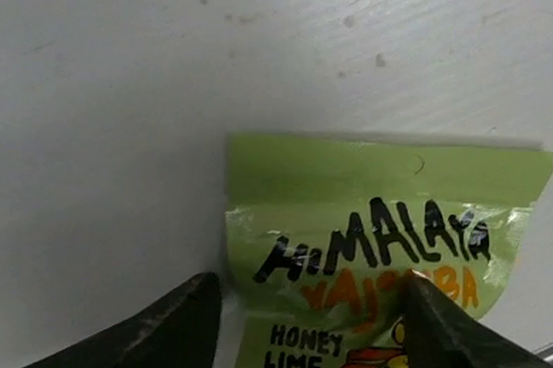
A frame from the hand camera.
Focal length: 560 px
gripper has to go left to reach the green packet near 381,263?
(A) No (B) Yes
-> A
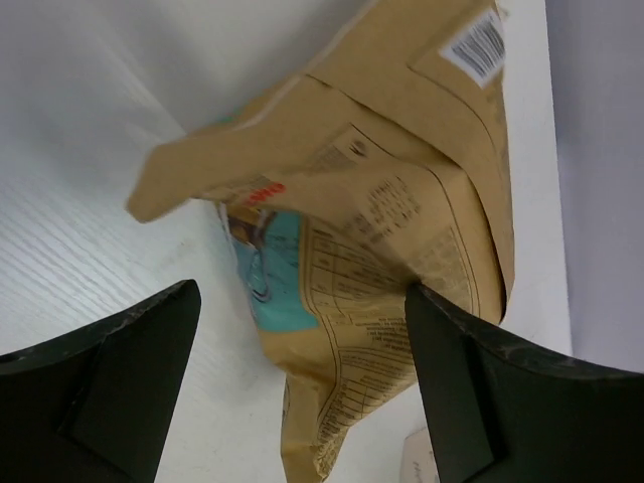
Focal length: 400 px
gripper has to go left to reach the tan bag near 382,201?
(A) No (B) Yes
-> A
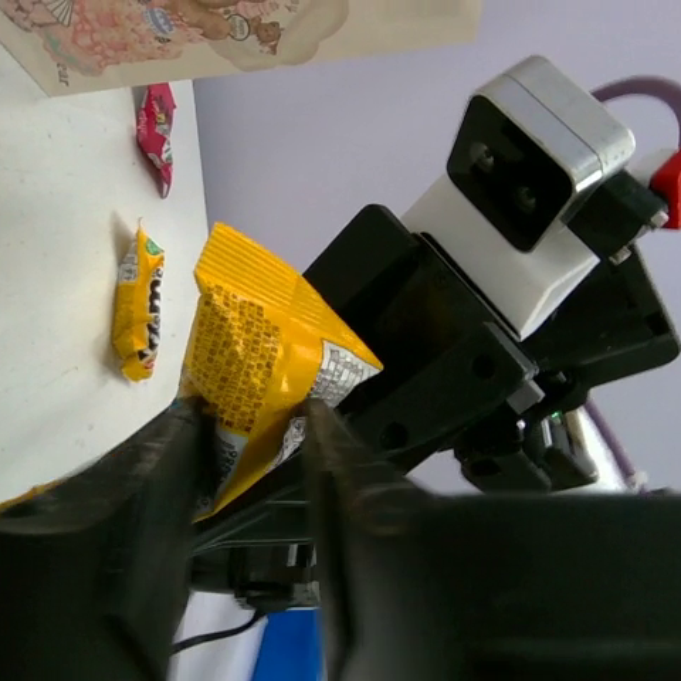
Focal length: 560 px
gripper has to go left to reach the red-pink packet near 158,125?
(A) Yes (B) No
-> A
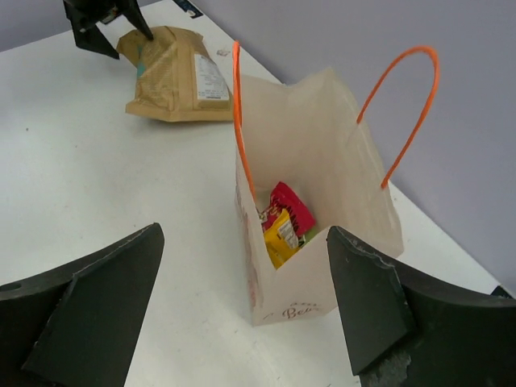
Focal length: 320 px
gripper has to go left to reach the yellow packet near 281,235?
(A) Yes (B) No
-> B
